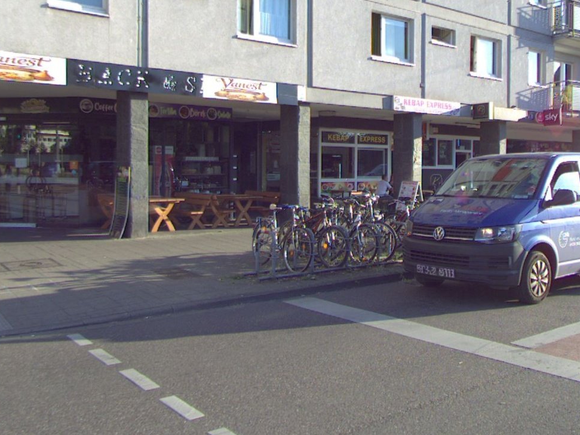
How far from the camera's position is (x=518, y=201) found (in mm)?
7431

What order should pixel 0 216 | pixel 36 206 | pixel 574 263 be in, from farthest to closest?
1. pixel 36 206
2. pixel 0 216
3. pixel 574 263

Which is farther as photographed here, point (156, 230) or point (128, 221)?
point (156, 230)

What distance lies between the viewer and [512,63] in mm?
20075

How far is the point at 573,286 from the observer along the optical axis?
8397mm

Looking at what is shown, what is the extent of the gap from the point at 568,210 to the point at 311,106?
34.0 ft

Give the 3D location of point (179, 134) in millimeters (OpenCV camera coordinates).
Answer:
(-3880, -2807, 20803)

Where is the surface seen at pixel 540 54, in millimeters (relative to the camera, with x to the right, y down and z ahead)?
(9006, -5634, 20895)

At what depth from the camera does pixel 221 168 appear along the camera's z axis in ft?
57.0

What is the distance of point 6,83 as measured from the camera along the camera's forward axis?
40.8 ft

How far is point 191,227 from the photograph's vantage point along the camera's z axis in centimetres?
1441

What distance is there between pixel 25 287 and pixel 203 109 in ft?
30.0

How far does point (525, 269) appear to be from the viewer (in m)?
7.36

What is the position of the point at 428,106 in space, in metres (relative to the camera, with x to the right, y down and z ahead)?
(4.16, -3.22, 17.54)

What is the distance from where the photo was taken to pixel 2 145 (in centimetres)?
1622

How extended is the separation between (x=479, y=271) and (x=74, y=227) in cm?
1013

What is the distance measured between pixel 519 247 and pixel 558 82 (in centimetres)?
1678

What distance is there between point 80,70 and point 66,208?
22.1 ft

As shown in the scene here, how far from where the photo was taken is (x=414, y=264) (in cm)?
806

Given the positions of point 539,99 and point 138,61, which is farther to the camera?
point 539,99

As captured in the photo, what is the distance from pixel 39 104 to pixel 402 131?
10170 mm

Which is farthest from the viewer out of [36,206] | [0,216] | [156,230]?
[36,206]
